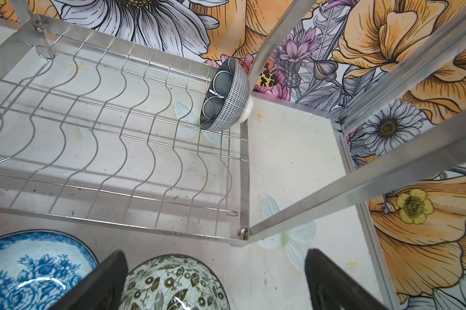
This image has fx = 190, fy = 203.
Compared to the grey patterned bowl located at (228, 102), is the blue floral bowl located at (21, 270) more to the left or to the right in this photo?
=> left
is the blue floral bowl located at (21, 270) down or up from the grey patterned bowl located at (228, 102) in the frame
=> down
